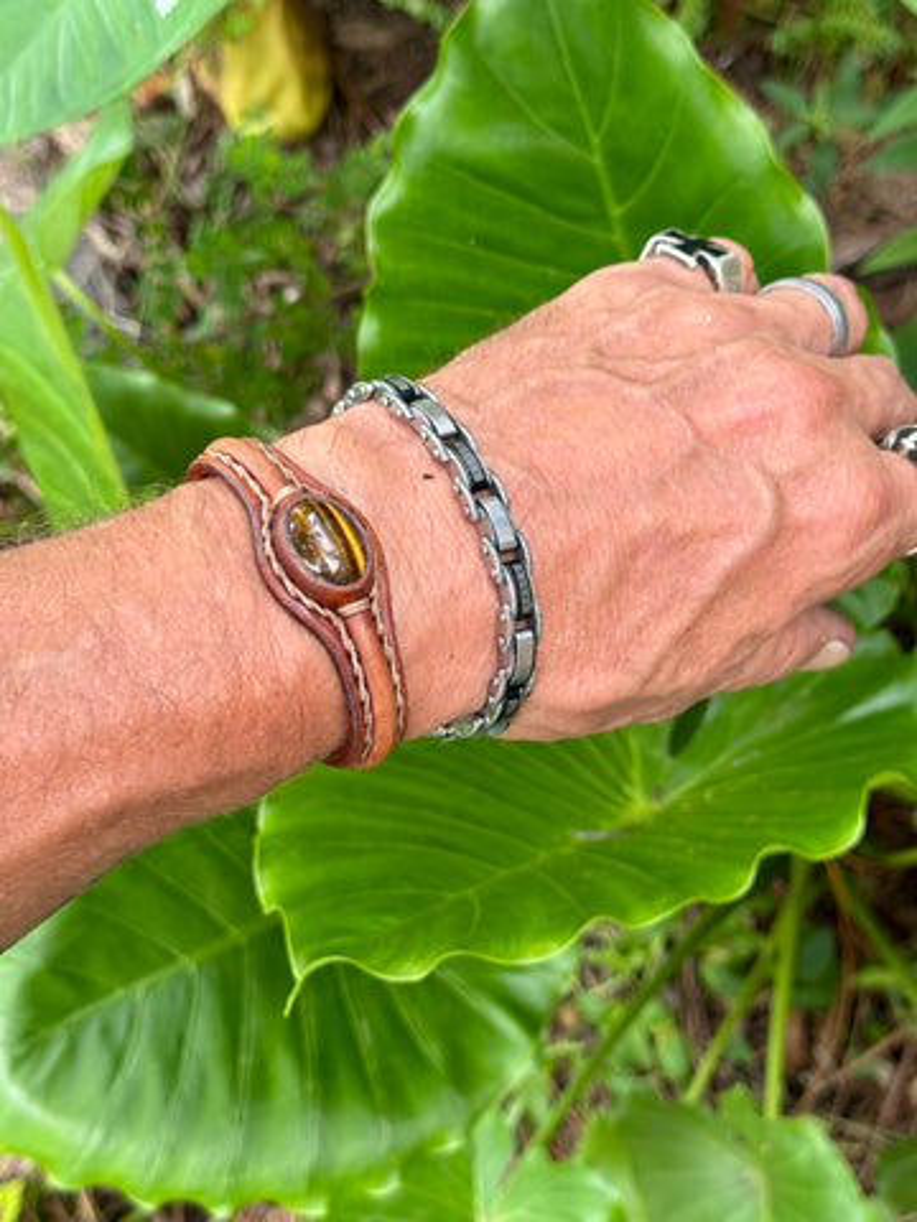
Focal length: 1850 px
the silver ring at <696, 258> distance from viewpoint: 40.8 centimeters.
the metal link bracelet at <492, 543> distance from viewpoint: 34.5 centimeters.
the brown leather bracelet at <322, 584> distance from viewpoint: 32.3 centimeters.
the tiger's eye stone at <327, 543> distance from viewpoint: 32.6 centimeters.
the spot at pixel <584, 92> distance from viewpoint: 42.3 centimeters.
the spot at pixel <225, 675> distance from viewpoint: 32.1 centimeters.
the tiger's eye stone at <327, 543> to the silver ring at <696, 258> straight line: 12.9 centimeters.
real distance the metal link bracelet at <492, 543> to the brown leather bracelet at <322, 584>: 3.8 centimeters.
